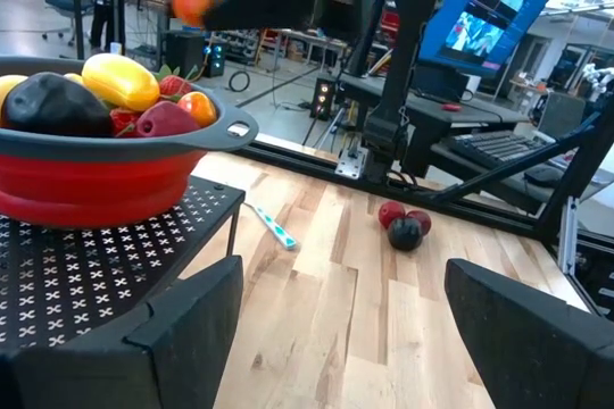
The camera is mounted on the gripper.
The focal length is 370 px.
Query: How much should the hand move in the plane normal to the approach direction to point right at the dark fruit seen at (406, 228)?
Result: The alignment correction needed for the dark fruit seen at (406, 228) in the gripper's frame is 4.6 inches to the right and 5.7 inches down.
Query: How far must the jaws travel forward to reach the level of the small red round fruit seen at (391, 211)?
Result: 16.1 inches ahead.
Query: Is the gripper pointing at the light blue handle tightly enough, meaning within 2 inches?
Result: No.
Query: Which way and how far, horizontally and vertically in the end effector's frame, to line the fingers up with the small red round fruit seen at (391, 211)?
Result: Go 4.1 inches to the right and 5.3 inches down.
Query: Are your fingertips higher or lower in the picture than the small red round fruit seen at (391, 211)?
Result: In the picture, the fingertips appear lower than the small red round fruit seen at (391, 211).
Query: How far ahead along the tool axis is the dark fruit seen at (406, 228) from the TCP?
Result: 14.5 inches more.
